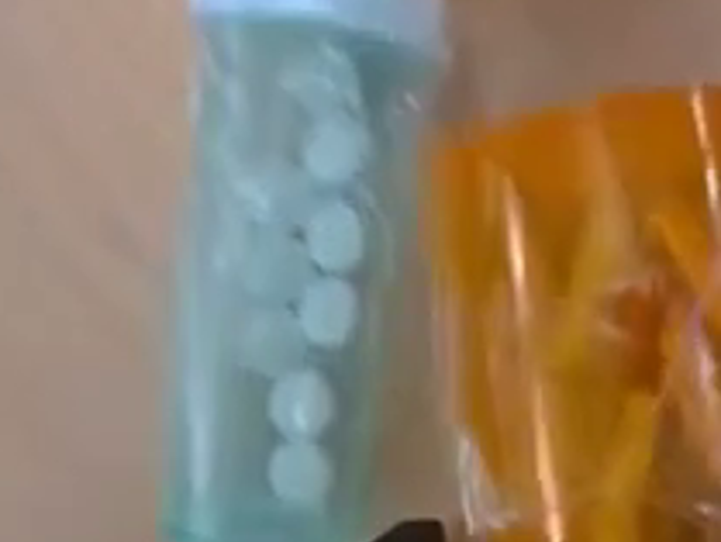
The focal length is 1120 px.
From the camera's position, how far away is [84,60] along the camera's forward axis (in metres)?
0.150

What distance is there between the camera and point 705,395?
9.5 cm

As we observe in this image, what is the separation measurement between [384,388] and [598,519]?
39 millimetres

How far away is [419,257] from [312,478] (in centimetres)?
3.0

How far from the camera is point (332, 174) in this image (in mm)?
121

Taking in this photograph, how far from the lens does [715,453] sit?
9.4 centimetres

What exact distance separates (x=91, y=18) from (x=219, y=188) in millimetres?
38

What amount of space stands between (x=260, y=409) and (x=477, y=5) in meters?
0.055

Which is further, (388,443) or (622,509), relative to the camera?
(388,443)

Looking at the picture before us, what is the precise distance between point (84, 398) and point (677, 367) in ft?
0.265

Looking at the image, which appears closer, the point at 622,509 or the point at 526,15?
the point at 622,509

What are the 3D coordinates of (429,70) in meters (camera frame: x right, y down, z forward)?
(0.008, -0.022, 0.124)

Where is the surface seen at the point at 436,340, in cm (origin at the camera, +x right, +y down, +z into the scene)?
(0.9, 0.8, 13.4)

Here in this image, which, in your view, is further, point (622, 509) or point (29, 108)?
point (29, 108)

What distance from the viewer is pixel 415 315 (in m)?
0.132

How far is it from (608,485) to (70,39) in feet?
0.302

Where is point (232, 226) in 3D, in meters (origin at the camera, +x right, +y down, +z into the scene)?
(-0.013, -0.004, 0.124)

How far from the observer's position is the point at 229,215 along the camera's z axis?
0.124m

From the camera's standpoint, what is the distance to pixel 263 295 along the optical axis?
122 mm

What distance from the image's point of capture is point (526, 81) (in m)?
0.135

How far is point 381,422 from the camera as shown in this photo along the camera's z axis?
128 millimetres
